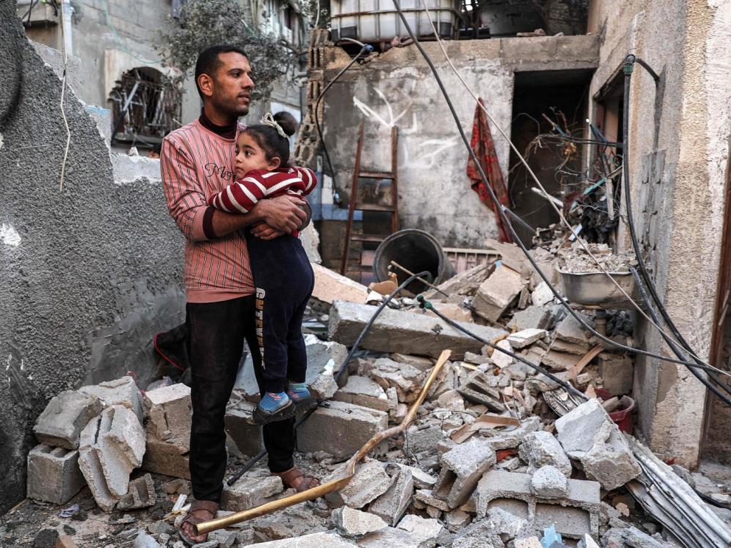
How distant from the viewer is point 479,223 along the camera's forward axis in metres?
8.83

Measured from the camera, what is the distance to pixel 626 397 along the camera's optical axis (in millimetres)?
4329

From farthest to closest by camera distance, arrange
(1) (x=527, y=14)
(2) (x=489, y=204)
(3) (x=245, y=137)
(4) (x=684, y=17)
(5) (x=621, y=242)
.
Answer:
(1) (x=527, y=14) → (2) (x=489, y=204) → (5) (x=621, y=242) → (4) (x=684, y=17) → (3) (x=245, y=137)

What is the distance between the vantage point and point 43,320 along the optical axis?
3278mm

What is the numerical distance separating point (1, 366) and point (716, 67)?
3996mm

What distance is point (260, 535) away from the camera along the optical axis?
2801mm

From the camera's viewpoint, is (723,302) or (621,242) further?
(621,242)

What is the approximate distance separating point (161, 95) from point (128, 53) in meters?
1.18

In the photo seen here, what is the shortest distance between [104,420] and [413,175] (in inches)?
256

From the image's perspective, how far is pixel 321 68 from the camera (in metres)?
9.23

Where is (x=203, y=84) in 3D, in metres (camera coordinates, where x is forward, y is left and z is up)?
(2.70, 0.71, 0.83)

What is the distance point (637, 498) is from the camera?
316 cm

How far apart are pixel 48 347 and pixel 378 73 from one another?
6.83 meters

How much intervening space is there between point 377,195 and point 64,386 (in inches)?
247

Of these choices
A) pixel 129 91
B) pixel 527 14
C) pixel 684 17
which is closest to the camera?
pixel 684 17

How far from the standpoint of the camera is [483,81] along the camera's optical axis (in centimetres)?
854

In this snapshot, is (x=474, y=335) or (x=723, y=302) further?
(x=474, y=335)

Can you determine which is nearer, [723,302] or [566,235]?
[723,302]

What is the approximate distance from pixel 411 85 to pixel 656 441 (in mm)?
6467

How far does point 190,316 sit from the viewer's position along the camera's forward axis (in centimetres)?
277

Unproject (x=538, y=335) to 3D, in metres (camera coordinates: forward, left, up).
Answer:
(4.99, -1.42, -0.50)

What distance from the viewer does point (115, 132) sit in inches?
469

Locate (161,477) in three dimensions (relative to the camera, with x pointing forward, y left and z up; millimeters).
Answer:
(3398, 1124, -1120)
